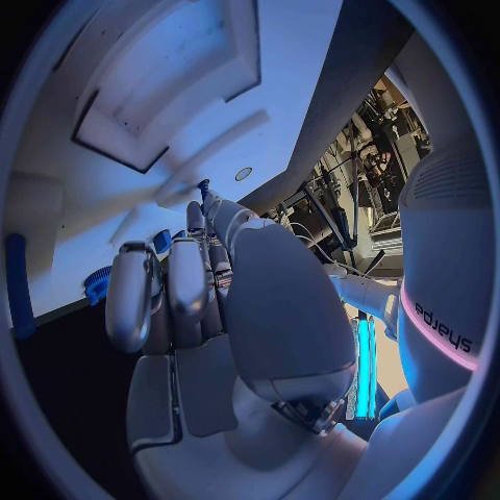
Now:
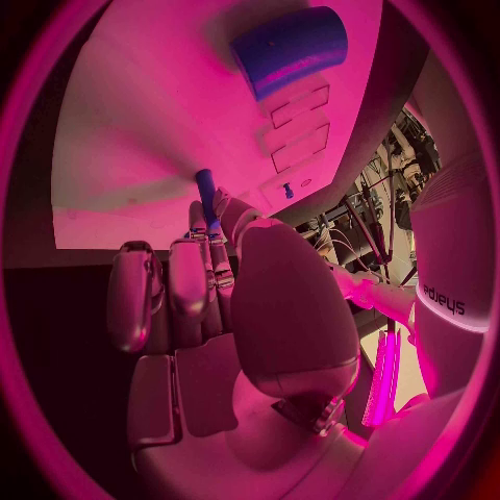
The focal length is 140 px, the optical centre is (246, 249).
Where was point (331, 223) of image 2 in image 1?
[290, 209]
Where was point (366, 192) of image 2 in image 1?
[326, 177]
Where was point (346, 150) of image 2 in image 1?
[309, 116]
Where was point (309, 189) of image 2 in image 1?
[255, 180]
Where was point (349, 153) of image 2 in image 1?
[313, 123]
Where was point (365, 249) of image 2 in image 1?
[326, 232]
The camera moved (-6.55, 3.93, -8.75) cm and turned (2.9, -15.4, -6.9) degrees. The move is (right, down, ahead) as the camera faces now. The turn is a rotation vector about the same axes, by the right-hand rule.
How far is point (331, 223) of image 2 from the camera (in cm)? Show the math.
Match in image 1: (290, 209)
Lens distortion: too large to triangulate
Depth by eye ≈ 134.4 cm
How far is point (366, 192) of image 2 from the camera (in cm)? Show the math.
Match in image 1: (326, 177)
Lens distortion: too large to triangulate
Depth by eye ≈ 56.5 cm
